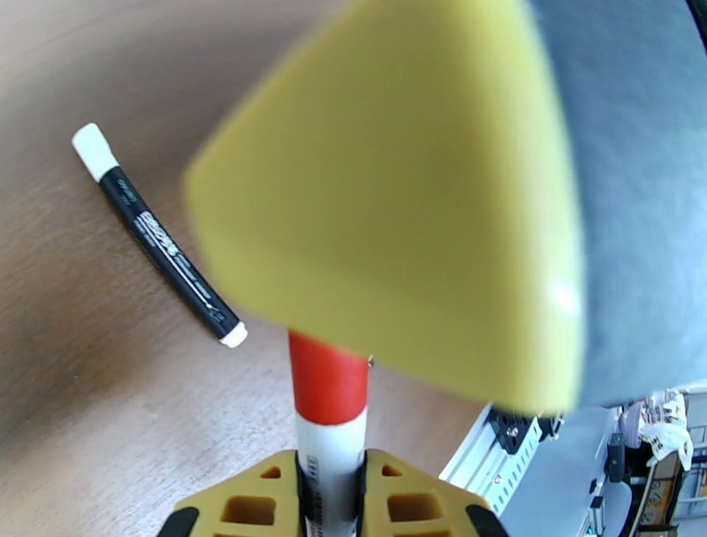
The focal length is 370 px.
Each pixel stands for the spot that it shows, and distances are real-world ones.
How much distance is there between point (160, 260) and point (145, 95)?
10.8 cm

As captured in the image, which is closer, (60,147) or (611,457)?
(60,147)

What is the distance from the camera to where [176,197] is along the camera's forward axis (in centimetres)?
18.8

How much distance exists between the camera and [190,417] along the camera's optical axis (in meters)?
0.173

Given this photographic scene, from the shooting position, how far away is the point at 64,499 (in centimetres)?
12.2

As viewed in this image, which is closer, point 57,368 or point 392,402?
point 57,368

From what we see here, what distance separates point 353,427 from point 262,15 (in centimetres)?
30.6

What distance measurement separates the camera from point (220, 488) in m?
0.069

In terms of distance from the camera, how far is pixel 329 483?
0.239 feet

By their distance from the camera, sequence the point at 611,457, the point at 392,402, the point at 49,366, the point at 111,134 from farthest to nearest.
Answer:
1. the point at 611,457
2. the point at 392,402
3. the point at 111,134
4. the point at 49,366

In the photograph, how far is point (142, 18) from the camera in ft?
0.601

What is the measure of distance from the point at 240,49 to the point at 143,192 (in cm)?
13.3

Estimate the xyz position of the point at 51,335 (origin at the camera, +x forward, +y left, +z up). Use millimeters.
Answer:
(140, 139, -27)

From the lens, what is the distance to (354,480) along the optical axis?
0.076 meters

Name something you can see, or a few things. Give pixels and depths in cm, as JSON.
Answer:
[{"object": "white pen", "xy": [330, 447], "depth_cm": 6.9}]

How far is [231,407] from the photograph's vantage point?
187 millimetres

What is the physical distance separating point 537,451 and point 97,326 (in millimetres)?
444

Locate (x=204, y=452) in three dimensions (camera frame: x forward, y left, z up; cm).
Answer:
(17.3, 6.9, -9.1)
